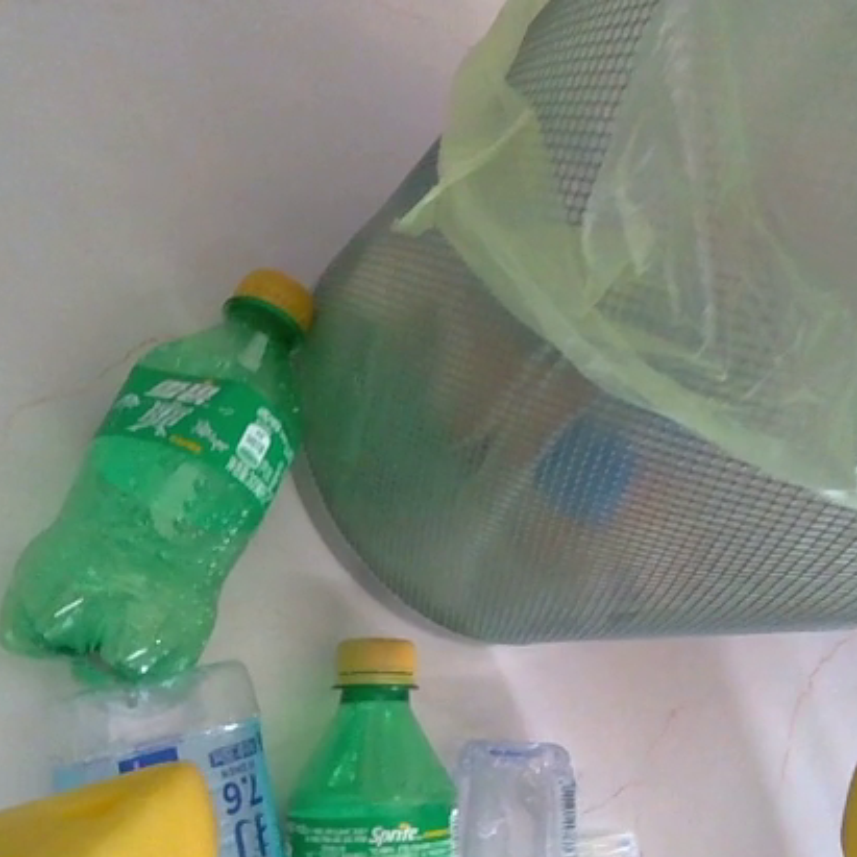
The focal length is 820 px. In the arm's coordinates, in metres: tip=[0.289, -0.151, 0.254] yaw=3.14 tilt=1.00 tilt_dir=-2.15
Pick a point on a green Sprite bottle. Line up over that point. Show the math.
Green Sprite bottle: at (161, 511)
Going straight down, the gripper lands at: (66, 792)
Offset right in the picture ≈ 0.004 m
Offset up in the picture ≈ 0.083 m
Picture right, in the arm's axes = (cos(yaw), sin(yaw)) = (cos(3.14), sin(3.14)) = (-1.000, 0.002)
Picture up, in the arm's axes = (-sin(yaw), cos(yaw)) = (-0.002, -1.000)
Move = offset right × picture right + offset up × picture up = 0.004 × (-1.000, 0.002) + 0.083 × (-0.002, -1.000) = (-0.004, -0.083) m
Goal = tip + move = (0.289, -0.151) + (-0.004, -0.083) = (0.285, -0.234) m
Distance to move = √((-0.004)² + (-0.083)²) = 0.083 m
Already lined up (within 0.02 m)? 0.083 ≥ 0.02, so no
